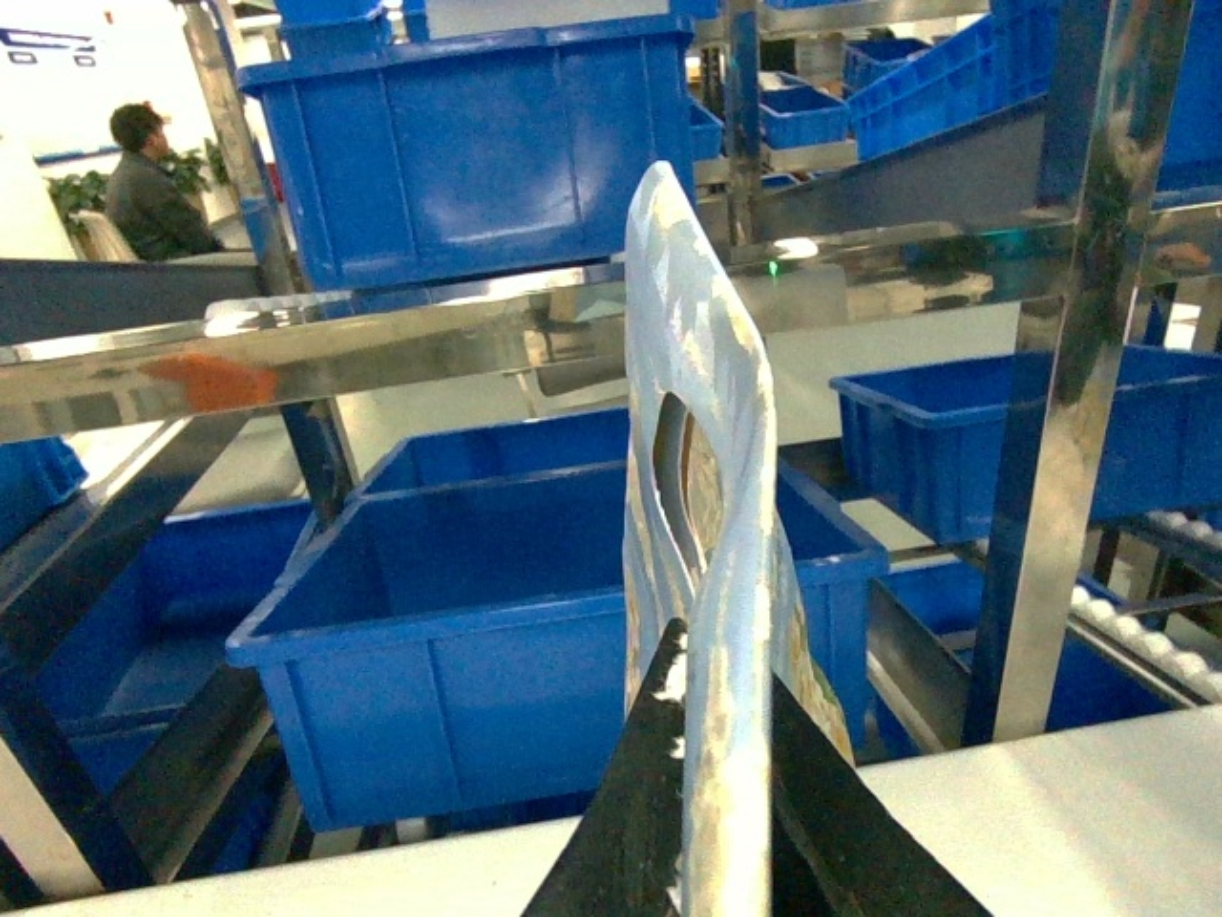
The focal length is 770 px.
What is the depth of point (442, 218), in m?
0.616
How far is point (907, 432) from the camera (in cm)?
95.9
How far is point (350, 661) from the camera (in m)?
0.532
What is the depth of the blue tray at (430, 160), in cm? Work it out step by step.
True size ~ 31.9 cm
Edge pixels: (284, 178), (687, 129)
Apparent size = sqrt((687 - 284)**2 + (178 - 129)**2) = 406 px
Distance from the camera = focal length * true size / apparent size = 770 * 31.9 / 406 = 60.5 cm
